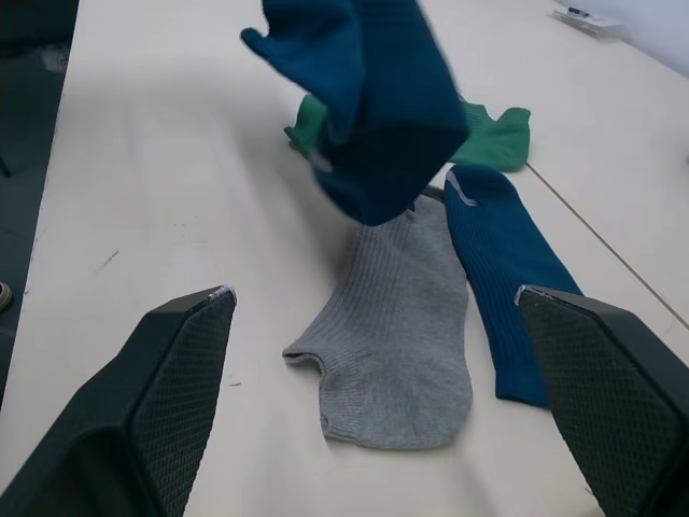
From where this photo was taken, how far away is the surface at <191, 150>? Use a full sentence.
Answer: The depth at the surface at <191, 150> is 0.334 metres.
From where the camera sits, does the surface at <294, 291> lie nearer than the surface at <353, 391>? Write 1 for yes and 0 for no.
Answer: 0
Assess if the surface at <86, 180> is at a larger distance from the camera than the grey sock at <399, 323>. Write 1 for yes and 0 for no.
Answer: 1
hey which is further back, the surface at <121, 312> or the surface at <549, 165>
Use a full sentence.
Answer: Between the surface at <121, 312> and the surface at <549, 165>, the greater distance from the camera belongs to the surface at <549, 165>.
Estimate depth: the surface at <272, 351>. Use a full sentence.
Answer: Relative to the camera, the surface at <272, 351> sits at a depth of 0.222 metres.
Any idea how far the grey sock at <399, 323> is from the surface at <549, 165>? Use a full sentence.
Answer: The grey sock at <399, 323> and the surface at <549, 165> sit about 0.249 metres from each other.
